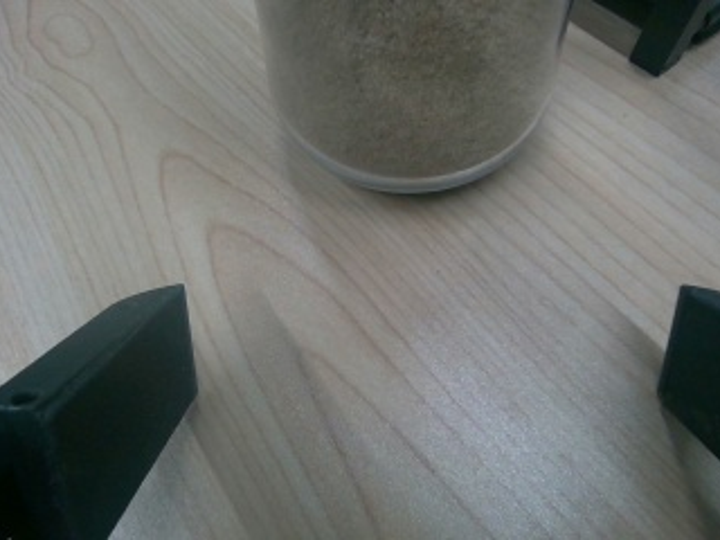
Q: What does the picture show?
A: A clear container of tan, grainy material stands on a light wood-grain surface, with two dark gripper fingers in the foreground.
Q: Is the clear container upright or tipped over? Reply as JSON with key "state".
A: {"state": "upright"}
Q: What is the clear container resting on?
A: A light wood-grain surface
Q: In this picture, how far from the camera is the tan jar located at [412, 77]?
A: 4.2 inches.
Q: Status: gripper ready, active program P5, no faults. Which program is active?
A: The active program is P5.
